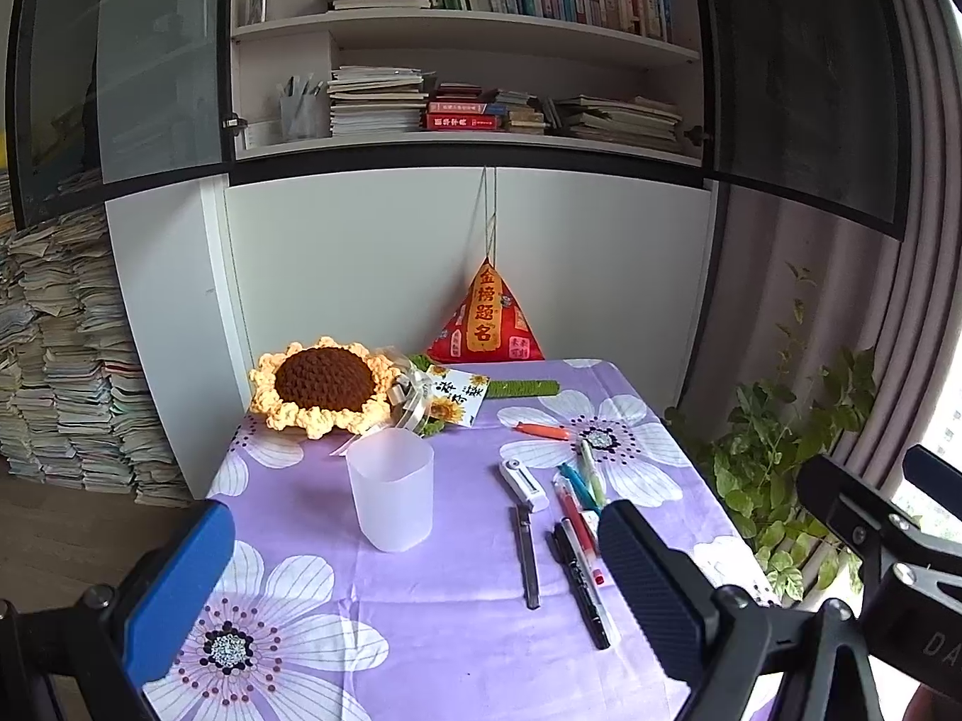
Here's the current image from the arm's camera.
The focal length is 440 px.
toward the sunflower card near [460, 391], the camera-relative depth direction for the translucent plastic cup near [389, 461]: farther
The translation of the translucent plastic cup near [389, 461] that puts it where the crochet sunflower near [318, 388] is, in camera coordinates, is 98 mm to the left, 64 mm up and 136 mm forward.
